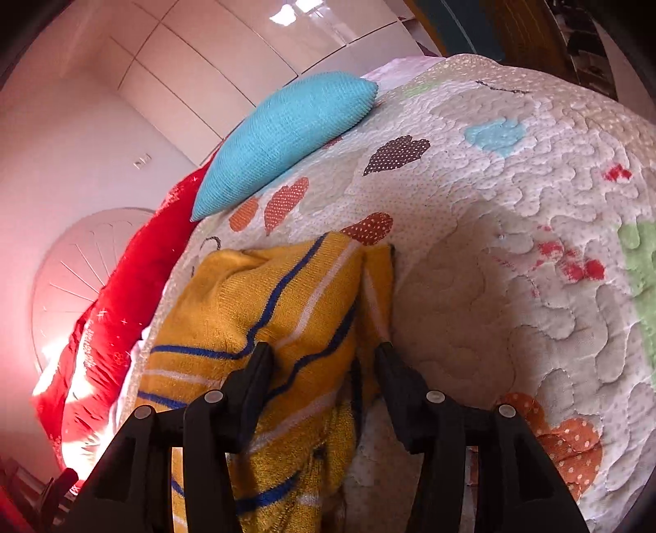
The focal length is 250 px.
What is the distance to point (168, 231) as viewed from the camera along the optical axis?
0.64 meters

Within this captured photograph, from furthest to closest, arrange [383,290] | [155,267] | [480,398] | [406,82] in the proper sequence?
[155,267], [406,82], [383,290], [480,398]

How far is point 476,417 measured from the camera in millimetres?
63

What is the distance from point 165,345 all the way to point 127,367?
21.94 inches

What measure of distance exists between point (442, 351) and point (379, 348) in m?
0.03

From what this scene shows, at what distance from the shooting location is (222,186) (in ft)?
1.42

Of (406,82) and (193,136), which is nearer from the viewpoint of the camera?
(406,82)

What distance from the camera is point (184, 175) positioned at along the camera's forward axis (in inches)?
74.48

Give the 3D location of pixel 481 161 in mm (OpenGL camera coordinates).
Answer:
(111, 86, -138)

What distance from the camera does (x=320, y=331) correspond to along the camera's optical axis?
112mm

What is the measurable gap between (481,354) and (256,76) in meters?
2.09

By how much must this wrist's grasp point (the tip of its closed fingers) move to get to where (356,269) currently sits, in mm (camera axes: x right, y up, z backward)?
(16, 43, -4)

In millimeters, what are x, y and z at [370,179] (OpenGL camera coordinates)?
(44, 97, -222)

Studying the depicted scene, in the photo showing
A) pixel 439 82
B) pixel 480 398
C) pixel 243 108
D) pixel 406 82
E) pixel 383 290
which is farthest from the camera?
pixel 243 108

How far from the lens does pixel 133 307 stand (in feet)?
1.74

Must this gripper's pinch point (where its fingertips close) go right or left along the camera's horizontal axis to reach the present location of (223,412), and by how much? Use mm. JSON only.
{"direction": "left", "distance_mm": 34}

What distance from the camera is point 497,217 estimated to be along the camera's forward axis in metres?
0.11

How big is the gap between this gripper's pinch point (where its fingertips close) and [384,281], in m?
0.05

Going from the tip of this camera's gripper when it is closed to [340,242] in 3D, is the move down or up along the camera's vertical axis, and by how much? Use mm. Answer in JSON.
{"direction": "up", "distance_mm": 60}

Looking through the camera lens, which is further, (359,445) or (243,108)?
(243,108)

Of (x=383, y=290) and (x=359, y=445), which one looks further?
(x=383, y=290)

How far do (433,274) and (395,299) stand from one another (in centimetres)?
2.5

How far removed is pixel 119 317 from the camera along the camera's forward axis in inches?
19.44

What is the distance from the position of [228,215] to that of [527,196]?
518 millimetres

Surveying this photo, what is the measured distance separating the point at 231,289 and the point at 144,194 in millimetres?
2015

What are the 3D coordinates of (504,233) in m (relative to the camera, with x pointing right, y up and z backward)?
(0.093, 0.025, -0.104)

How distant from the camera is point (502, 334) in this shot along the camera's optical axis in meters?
0.08
